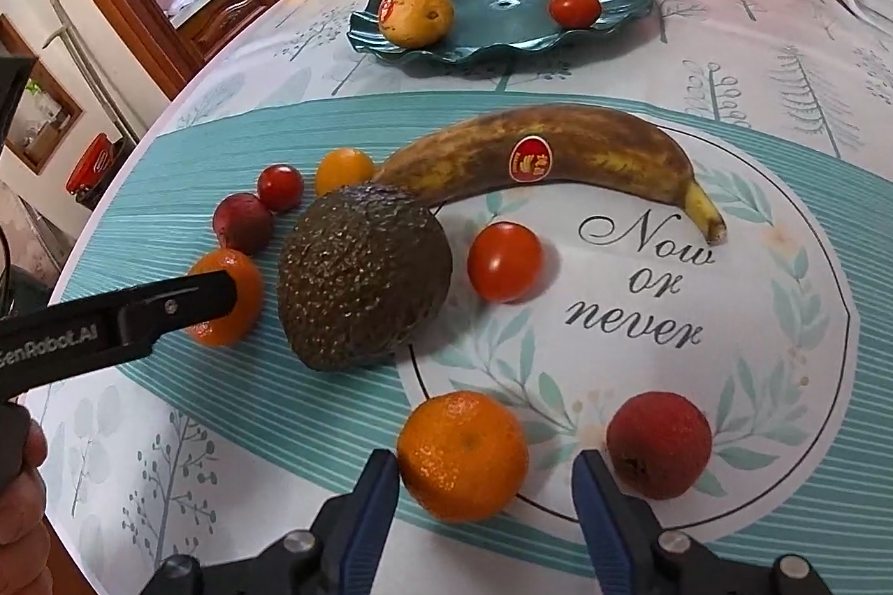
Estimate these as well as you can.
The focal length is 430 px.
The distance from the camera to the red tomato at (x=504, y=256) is 151 mm.
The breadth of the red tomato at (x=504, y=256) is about 28 mm.
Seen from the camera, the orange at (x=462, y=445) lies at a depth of 116 mm.
